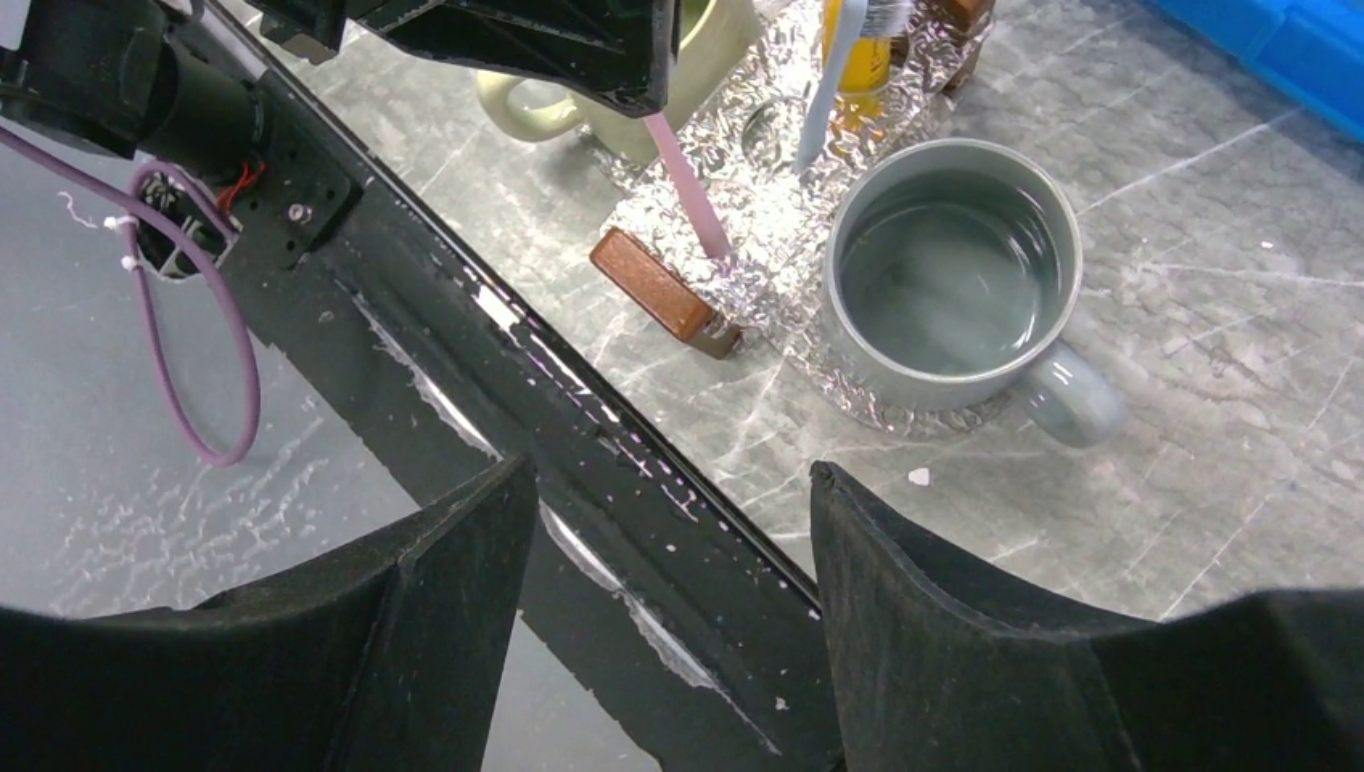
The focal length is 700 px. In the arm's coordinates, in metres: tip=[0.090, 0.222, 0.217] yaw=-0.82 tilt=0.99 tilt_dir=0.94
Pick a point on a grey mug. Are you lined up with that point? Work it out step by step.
Grey mug: pixel (1072, 402)
Going straight down, the gripper lands at: (798, 456)
Gap right in the picture ≈ 0.108 m
Gap up in the picture ≈ 0.021 m
Picture right, in the arm's axes = (cos(yaw), sin(yaw)) = (cos(-0.82), sin(-0.82)) = (0.682, -0.731)
Picture up, in the arm's axes = (-sin(yaw), cos(yaw)) = (0.731, 0.682)
Move = gap right × picture right + gap up × picture up = 0.108 × (0.682, -0.731) + 0.021 × (0.731, 0.682) = (0.089, -0.065) m
New position = tip + move = (0.090, 0.222) + (0.089, -0.065) = (0.179, 0.157) m
Length of the move = √(0.089² + (-0.065)²) = 0.110 m
Lined up (within 0.02 m)? 0.110 ≥ 0.02, so no
